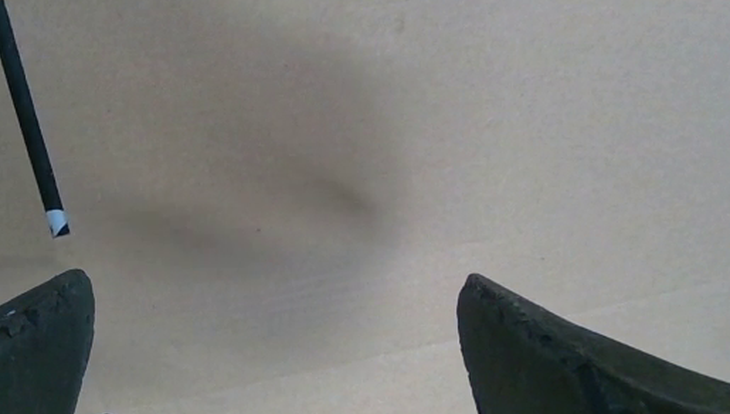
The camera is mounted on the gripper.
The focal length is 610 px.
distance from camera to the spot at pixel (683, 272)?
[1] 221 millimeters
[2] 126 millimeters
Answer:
1
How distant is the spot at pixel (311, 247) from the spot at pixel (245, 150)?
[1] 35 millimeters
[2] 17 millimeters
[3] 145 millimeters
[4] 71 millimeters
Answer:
1
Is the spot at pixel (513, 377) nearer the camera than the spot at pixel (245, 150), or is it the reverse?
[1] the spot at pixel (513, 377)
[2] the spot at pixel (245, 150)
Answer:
1
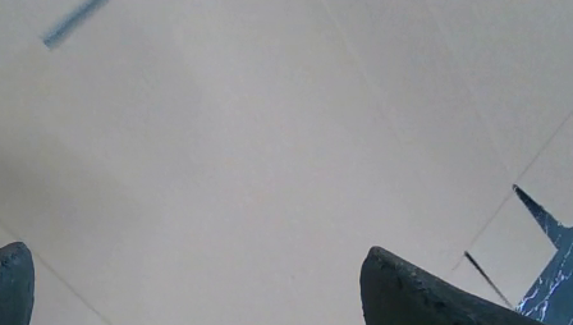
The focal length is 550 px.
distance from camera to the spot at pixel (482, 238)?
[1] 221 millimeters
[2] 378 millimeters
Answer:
2
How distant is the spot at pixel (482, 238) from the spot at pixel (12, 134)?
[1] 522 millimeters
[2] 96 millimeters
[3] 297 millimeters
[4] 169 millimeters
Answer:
3
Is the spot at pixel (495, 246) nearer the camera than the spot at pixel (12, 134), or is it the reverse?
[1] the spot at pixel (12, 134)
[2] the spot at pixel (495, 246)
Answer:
1
